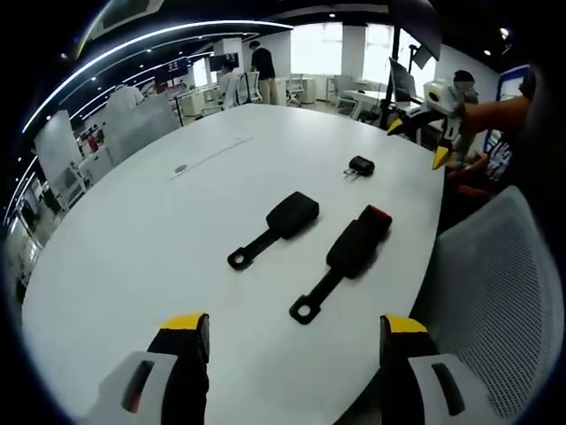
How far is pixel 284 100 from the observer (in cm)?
313.5

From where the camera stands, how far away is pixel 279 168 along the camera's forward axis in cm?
40.7

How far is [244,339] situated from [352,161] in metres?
0.392

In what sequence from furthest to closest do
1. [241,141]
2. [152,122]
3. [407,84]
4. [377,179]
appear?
1. [407,84]
2. [152,122]
3. [241,141]
4. [377,179]

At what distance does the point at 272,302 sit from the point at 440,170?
2.017 feet

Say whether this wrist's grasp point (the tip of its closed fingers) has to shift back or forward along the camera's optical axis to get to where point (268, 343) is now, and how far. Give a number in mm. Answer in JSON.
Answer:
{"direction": "forward", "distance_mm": 68}

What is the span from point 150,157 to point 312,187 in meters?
0.628

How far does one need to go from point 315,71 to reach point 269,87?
56.27 inches

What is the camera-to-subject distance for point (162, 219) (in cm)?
31.5

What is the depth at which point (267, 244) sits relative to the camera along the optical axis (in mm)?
273

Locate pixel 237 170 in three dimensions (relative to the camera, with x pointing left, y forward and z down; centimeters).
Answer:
(12.4, 41.0, -12.5)

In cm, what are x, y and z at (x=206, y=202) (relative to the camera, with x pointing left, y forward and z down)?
(16.6, 34.0, -4.3)

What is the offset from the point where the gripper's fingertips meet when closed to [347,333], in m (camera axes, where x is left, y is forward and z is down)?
(-0.062, 0.072, 0.070)

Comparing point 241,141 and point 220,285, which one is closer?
point 220,285

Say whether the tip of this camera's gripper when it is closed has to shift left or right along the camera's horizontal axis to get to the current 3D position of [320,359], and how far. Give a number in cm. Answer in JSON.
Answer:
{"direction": "right", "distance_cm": 2.9}

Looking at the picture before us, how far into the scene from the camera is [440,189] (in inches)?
14.70

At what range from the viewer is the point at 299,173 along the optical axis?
394 mm

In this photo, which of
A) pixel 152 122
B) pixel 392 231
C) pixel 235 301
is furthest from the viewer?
pixel 152 122

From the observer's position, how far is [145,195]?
0.373 m

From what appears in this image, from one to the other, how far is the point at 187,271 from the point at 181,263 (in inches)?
0.81

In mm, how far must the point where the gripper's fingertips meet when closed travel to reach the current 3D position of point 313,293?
113

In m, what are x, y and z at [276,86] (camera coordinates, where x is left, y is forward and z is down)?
(0.277, 2.823, -2.589)

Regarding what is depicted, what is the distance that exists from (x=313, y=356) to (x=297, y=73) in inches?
194.48

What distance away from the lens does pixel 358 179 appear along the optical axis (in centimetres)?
38.2

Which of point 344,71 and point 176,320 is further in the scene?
point 344,71

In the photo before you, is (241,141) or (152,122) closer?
(241,141)

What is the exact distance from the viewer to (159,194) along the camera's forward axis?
0.370 meters
